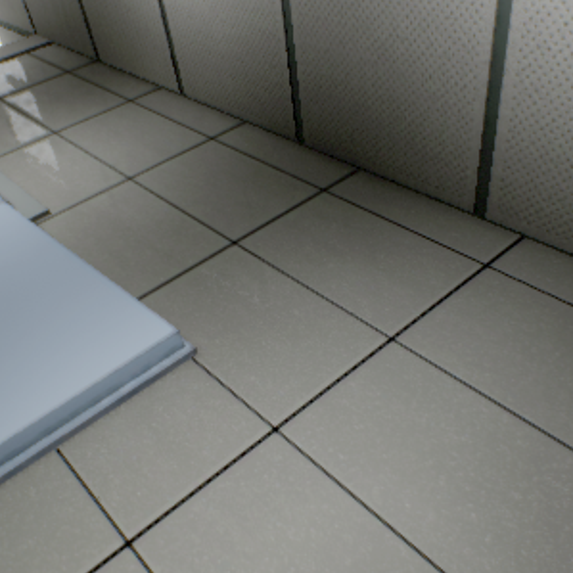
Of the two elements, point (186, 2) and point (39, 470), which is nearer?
point (39, 470)

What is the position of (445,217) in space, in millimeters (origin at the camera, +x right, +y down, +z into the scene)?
(612, -255, 2402)

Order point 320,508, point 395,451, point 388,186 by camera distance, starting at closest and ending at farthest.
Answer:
1. point 320,508
2. point 395,451
3. point 388,186

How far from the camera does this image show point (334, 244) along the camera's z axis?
2.35 meters

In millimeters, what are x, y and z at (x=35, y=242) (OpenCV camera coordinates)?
(-953, -157, 2338)

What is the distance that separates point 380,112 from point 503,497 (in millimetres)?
1577

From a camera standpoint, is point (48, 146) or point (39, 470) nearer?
point (39, 470)

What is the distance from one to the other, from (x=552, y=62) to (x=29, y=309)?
1.76 meters

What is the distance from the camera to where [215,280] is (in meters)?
2.26

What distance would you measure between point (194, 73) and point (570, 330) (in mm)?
2406

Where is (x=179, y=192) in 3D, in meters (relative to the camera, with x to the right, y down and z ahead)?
(-0.48, -0.41, 2.79)

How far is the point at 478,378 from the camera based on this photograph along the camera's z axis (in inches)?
69.4

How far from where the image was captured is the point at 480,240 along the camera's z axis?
2265 mm

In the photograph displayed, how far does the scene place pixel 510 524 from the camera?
141cm

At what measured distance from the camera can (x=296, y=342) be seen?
1.97m

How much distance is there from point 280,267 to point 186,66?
1.67m

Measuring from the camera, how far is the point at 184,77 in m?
3.49

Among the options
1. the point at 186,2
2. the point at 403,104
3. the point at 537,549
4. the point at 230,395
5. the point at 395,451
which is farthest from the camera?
the point at 186,2

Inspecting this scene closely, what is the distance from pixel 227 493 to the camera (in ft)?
5.11

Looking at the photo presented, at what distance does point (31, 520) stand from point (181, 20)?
8.48ft

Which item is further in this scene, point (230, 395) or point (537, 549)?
point (230, 395)

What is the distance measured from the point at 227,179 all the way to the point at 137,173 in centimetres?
47

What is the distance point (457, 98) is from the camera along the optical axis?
2175 mm
